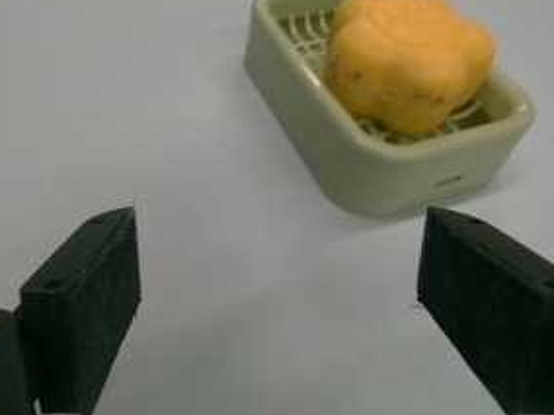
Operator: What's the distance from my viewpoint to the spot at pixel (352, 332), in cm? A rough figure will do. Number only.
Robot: 14
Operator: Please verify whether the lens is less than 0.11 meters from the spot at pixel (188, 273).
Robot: no
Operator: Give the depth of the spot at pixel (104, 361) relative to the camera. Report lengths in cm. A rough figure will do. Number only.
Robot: 7
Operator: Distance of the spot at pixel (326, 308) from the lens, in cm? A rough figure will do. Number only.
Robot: 14
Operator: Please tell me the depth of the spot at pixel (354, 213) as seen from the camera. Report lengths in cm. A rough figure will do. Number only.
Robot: 17
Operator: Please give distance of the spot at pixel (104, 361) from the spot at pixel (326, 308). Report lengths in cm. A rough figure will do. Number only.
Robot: 9
